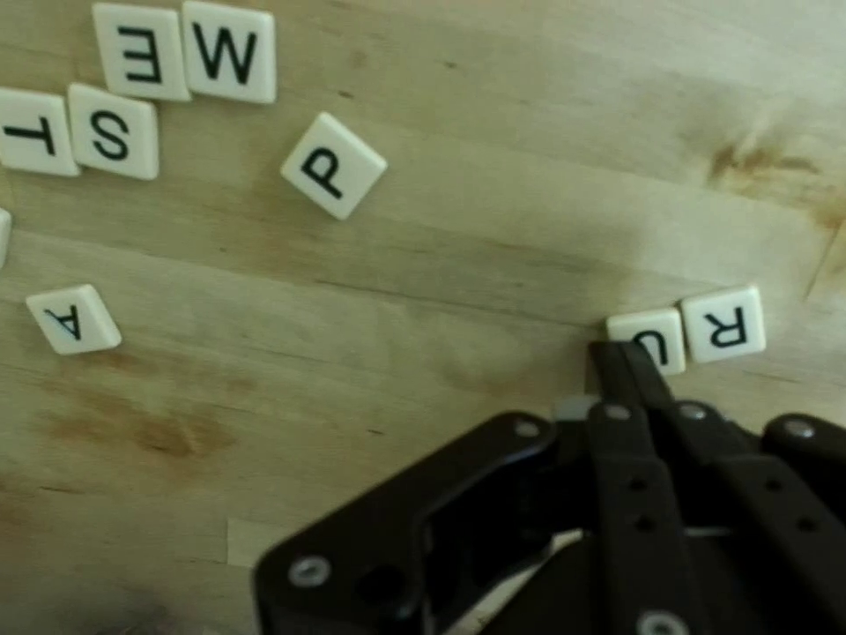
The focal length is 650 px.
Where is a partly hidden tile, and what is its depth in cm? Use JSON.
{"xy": [70, 311], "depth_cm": 17.6}
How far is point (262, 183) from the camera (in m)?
0.159
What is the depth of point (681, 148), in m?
0.148
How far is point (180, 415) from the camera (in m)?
0.197
